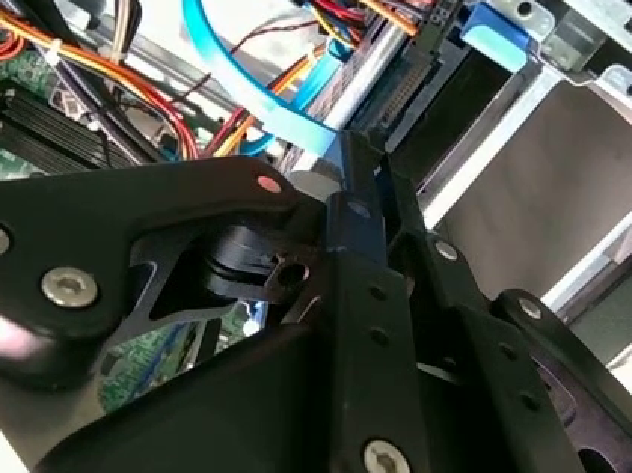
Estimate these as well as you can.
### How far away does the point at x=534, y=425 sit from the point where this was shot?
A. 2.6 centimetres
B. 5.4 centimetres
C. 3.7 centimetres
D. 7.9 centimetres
D

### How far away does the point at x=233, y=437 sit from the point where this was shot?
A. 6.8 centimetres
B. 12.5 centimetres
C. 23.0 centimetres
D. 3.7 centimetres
A

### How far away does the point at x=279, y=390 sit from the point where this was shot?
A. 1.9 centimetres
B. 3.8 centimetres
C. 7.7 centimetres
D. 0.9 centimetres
C

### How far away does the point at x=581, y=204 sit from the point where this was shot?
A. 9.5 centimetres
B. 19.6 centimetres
B

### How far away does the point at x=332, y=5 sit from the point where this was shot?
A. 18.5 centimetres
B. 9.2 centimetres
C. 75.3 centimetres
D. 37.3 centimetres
A

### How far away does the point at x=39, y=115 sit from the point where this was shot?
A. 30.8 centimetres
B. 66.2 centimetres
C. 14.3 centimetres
A

